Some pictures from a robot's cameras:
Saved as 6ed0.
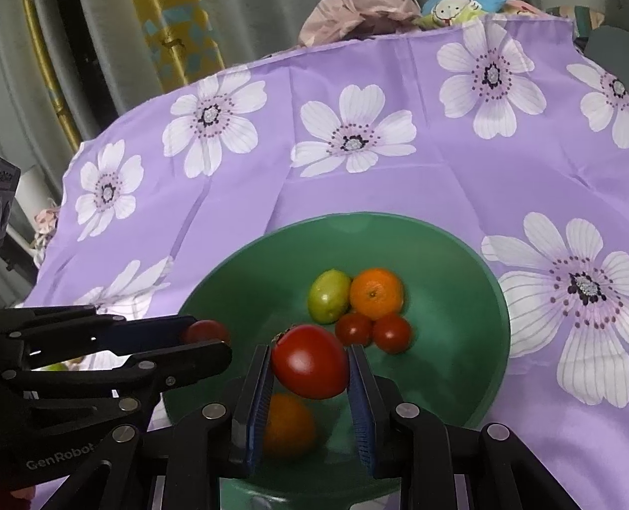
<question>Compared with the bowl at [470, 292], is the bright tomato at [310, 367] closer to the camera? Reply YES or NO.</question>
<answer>YES</answer>
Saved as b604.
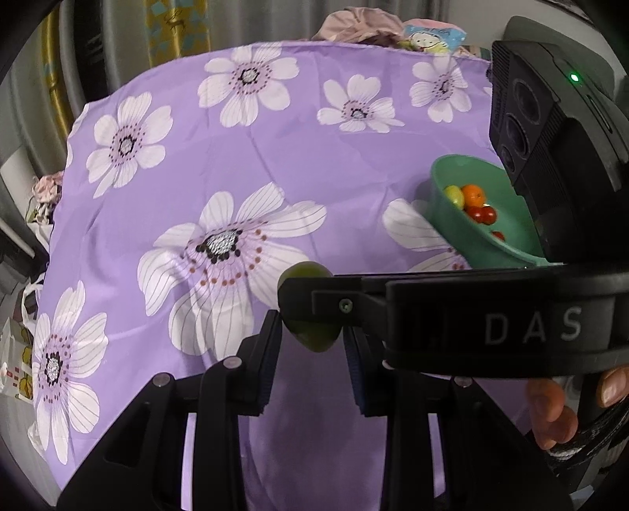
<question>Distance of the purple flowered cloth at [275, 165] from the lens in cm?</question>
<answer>The camera is 38 centimetres from the purple flowered cloth at [275, 165].</answer>
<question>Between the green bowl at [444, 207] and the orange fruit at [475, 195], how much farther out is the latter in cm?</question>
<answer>Just about 7 centimetres.</answer>
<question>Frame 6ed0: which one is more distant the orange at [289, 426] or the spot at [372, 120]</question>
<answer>I'd go with the spot at [372, 120].</answer>
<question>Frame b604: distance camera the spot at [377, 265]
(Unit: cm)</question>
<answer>Close to 25 centimetres.</answer>
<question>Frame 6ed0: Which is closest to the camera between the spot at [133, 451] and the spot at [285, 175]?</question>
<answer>The closer one is the spot at [133, 451].</answer>
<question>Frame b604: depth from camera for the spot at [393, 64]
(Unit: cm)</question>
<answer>49 centimetres or so.</answer>
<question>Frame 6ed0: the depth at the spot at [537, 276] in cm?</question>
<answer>Maybe 24 centimetres.</answer>
